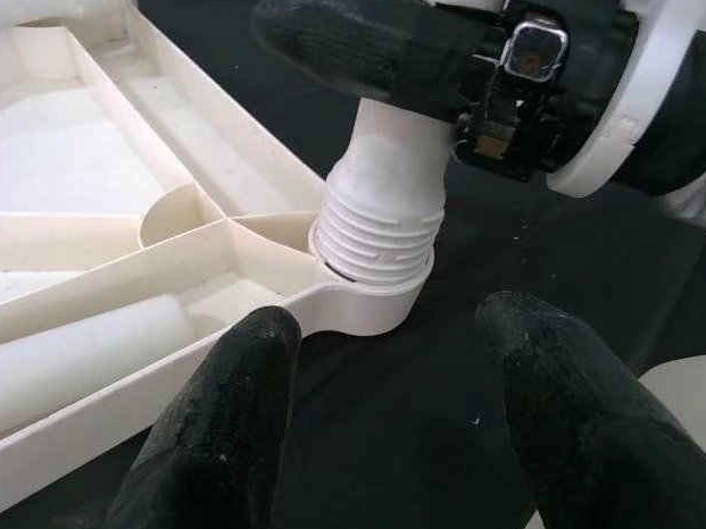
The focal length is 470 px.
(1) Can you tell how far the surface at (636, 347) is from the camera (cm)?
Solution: Maybe 26cm.
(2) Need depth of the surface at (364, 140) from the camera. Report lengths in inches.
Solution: Estimated at 7in.
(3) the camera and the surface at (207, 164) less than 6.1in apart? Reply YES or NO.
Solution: NO.
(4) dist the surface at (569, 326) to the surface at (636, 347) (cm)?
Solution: It's about 22cm.
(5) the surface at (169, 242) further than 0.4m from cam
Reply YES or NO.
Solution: NO.
